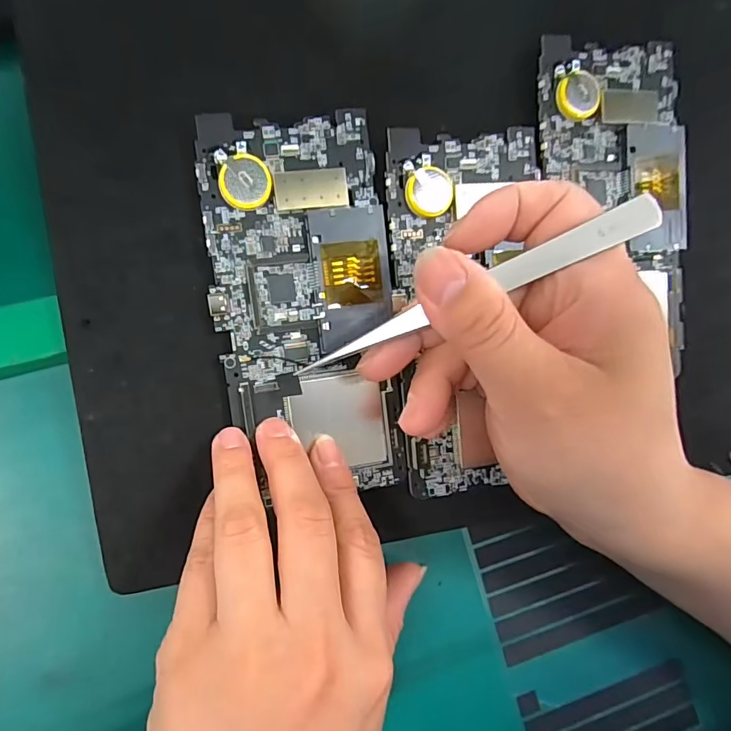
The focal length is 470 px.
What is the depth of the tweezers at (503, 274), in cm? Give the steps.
Opposite edges: (296, 375), (659, 205)
Physical size parallel to the image plane ≈ 13.7 cm
Size in pixels = √((659 − 296)² + (375 − 205)²) = 401 px
Depth = focal length × physical size / size in pixels = 470 × 13.7 / 401 = 16.1 cm
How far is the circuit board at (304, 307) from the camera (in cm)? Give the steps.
Opposite edges: (334, 111), (366, 490)
Physical size parallel to the image plane ≈ 15.6 cm
Size in pixels = √((366 − 334)² + (490 − 111)²) = 380 px
Depth = focal length × physical size / size in pixels = 470 × 15.6 / 380 = 19.3 cm
